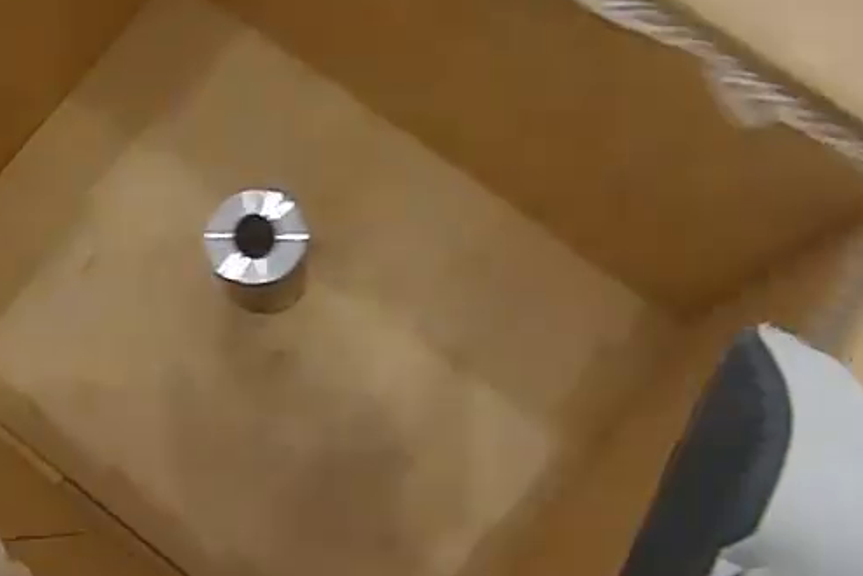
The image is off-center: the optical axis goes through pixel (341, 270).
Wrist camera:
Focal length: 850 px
Determine the vector, in meters, from the camera's origin to the metal cylinder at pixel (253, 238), with components along x right, y down, z forward.
[-0.025, -0.024, 0.336]
